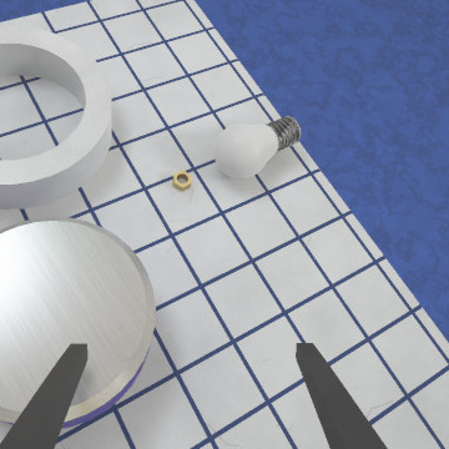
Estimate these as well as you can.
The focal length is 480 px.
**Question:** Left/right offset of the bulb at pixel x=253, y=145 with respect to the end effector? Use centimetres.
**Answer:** 3.2 centimetres to the right

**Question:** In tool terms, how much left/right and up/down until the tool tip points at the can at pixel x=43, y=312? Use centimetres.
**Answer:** 5.8 centimetres to the left / 0.2 centimetres up

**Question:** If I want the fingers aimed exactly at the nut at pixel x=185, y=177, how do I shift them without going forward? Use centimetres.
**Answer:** 0.4 centimetres to the left / 4.1 centimetres up

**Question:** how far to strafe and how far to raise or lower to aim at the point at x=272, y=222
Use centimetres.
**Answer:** 4.4 centimetres to the right / 1.7 centimetres up

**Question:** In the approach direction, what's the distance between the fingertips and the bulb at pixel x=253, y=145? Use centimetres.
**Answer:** about 10.4 centimetres

